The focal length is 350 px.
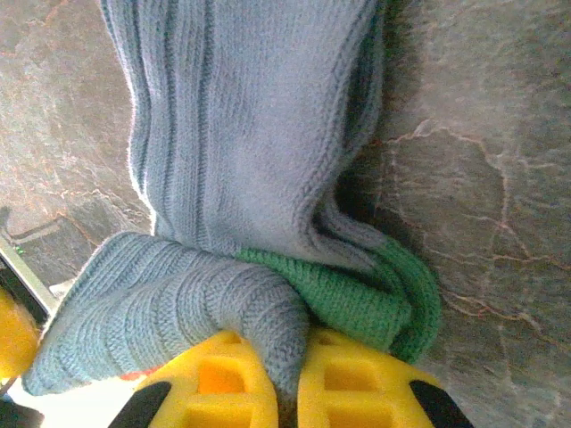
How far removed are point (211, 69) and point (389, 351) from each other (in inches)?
3.21

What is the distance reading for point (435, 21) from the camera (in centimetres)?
6.4

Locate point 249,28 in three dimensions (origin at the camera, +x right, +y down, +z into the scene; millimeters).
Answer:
(-9, -42, 79)

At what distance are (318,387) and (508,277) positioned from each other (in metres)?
0.04

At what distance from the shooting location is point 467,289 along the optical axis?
77 millimetres

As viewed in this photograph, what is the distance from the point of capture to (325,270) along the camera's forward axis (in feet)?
0.27

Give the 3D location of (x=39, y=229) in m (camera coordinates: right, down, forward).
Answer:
(-0.182, 0.014, 0.252)

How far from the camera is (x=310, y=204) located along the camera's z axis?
0.07m

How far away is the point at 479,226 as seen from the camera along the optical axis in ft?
0.23

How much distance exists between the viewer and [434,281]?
8.0 cm

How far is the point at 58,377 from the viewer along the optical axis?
88 millimetres

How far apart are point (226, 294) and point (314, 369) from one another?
0.085 ft

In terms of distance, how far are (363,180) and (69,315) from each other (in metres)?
0.09

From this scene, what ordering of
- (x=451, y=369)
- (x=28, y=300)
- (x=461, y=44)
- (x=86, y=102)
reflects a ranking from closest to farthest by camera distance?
(x=461, y=44) → (x=451, y=369) → (x=86, y=102) → (x=28, y=300)

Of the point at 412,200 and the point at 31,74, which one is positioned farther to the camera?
the point at 31,74

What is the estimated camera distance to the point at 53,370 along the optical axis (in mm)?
88

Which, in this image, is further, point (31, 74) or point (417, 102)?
point (31, 74)
